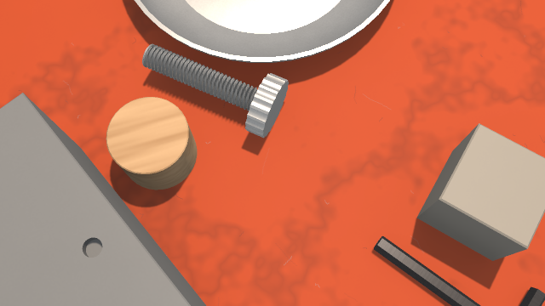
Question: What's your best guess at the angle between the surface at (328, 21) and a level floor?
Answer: 22 deg

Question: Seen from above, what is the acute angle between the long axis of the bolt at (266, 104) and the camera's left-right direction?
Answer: 25 deg

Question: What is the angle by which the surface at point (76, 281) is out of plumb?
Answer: 90 deg

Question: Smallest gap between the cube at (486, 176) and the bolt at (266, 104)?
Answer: 78 mm

